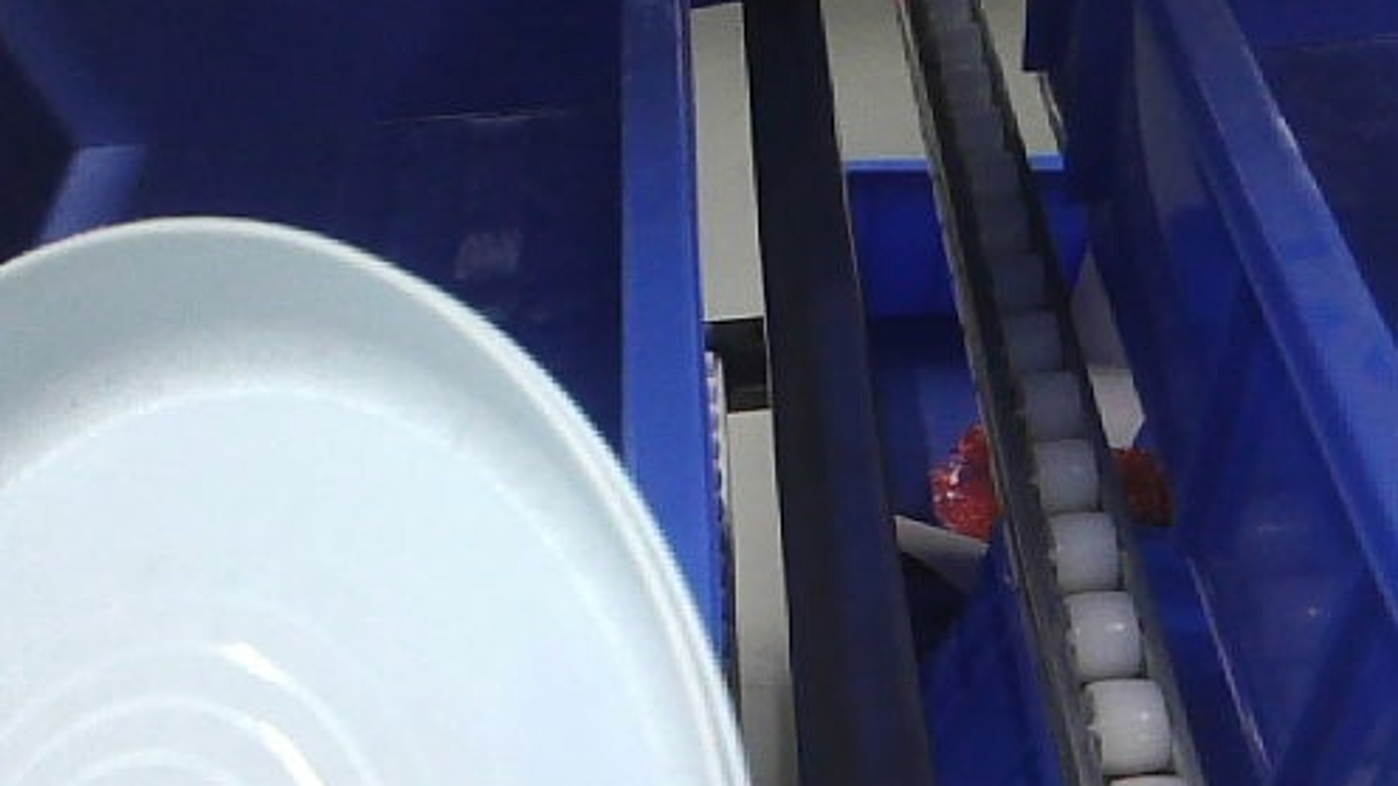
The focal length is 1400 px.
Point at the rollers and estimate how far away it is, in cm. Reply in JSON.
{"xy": [1097, 643], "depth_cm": 45.9}
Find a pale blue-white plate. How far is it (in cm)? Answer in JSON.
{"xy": [212, 742], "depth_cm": 17.4}
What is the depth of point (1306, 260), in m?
0.316
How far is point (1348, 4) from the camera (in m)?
0.621
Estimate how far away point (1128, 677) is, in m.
0.453
